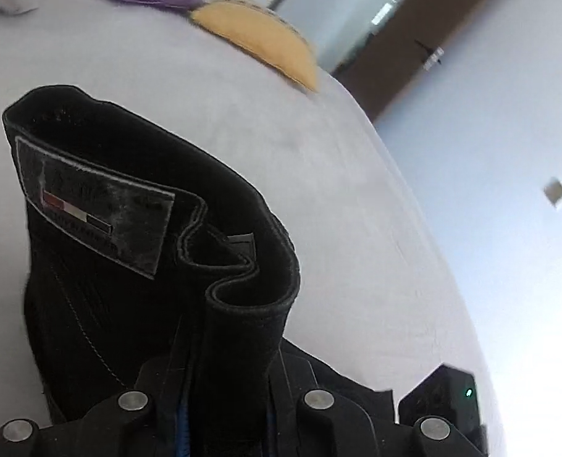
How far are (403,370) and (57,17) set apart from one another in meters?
0.850

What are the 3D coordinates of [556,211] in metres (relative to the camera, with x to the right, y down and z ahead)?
(1.233, -0.076, 1.367)

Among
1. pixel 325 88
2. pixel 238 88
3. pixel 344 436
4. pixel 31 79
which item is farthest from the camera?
pixel 325 88

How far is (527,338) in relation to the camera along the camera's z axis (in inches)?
50.93

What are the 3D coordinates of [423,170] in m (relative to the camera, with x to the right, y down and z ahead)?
(0.839, -0.337, 2.104)

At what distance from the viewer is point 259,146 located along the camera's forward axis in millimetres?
668

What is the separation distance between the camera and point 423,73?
2254 millimetres

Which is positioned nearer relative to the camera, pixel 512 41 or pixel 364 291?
pixel 364 291

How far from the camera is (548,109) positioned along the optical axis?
150.9 centimetres

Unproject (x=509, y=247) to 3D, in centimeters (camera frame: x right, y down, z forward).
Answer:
(104.7, 8.4, 151.0)

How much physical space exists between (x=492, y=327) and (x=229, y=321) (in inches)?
67.48

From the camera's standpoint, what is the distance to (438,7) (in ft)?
7.382

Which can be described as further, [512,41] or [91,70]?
[512,41]

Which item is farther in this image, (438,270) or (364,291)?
(438,270)

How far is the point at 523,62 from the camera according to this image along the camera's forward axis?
168.4 centimetres

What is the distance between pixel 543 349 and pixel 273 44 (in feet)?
4.920

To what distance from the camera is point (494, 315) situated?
1452 millimetres

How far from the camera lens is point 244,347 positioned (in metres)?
0.075

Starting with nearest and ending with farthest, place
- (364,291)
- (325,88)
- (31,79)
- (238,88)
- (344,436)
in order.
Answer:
(344,436) < (31,79) < (364,291) < (238,88) < (325,88)

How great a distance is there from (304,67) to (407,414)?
3.320 feet

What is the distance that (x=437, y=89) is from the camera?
2.190 metres

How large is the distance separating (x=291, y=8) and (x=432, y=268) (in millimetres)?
3286

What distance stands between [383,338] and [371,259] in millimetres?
168
